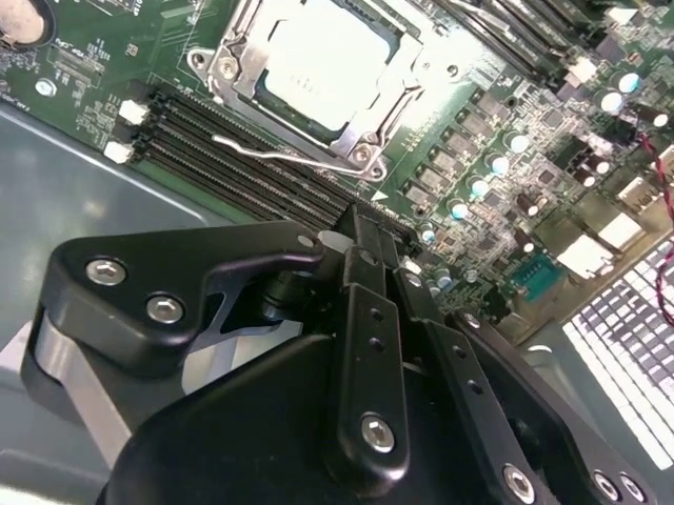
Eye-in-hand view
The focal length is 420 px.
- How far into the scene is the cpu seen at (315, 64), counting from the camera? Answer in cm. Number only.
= 17.4
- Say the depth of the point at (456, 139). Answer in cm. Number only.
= 19.3
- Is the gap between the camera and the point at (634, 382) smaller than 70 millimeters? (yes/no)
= No
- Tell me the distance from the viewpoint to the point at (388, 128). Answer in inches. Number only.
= 7.6
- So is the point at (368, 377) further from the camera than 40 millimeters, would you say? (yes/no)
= Yes
